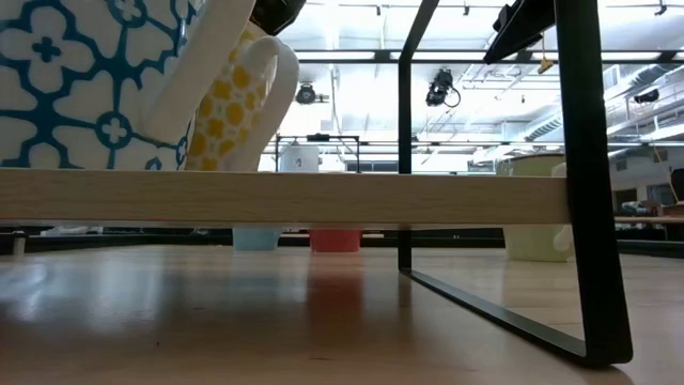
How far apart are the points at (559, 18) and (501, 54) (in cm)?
6.6
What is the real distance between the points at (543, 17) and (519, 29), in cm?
2.4
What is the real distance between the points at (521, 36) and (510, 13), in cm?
6.7
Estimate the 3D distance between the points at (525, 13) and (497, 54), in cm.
5.3
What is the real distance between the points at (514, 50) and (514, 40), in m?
0.045
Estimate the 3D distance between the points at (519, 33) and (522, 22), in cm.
1.0
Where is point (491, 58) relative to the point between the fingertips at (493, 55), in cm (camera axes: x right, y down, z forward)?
0.4, -0.2, 1.5
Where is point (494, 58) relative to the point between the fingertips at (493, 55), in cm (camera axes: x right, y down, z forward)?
0.8, -0.2, 1.5
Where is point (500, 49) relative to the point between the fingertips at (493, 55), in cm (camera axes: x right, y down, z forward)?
0.0, 0.2, -1.9
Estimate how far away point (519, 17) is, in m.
0.363
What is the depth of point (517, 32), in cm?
36.7
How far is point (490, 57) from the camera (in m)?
0.409
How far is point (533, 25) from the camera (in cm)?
36.2
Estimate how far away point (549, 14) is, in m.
0.356
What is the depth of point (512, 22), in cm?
36.6
